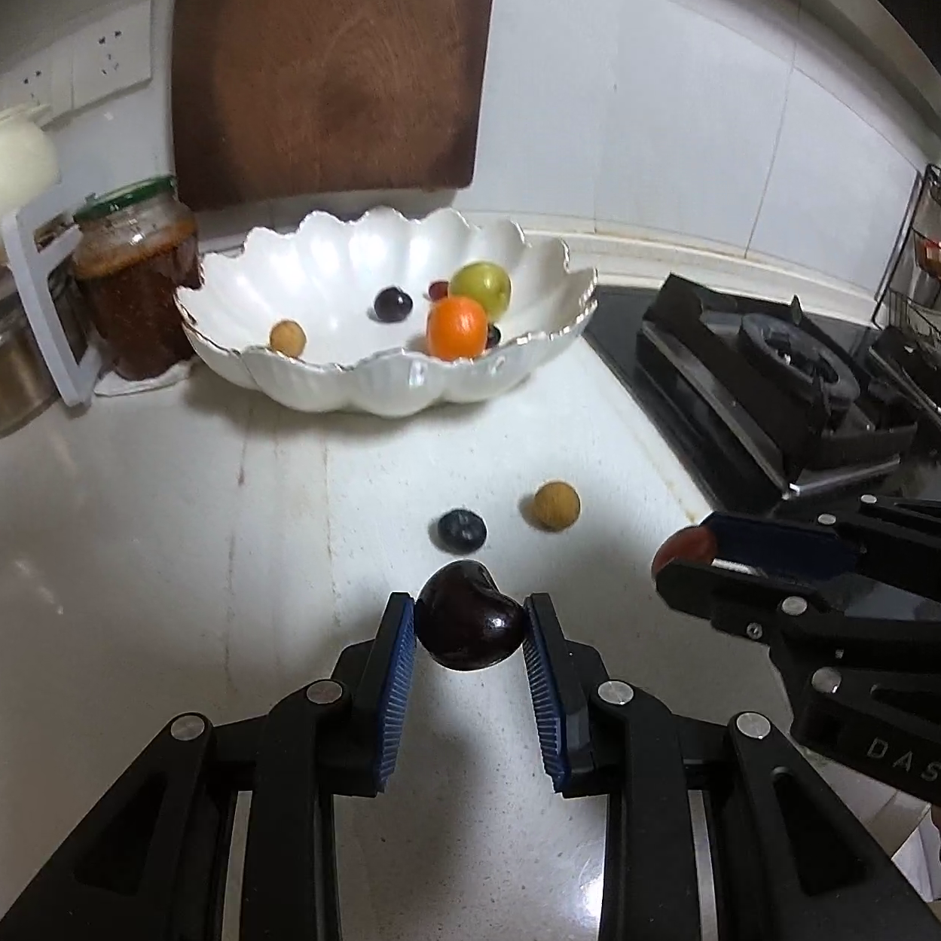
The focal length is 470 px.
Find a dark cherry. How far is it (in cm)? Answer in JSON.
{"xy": [467, 623], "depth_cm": 10.9}
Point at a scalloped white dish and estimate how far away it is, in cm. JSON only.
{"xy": [316, 276], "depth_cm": 35.7}
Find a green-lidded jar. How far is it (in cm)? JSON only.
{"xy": [136, 252], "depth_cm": 21.9}
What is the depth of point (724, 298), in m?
0.314
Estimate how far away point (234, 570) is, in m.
0.194
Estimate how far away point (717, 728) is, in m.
0.068
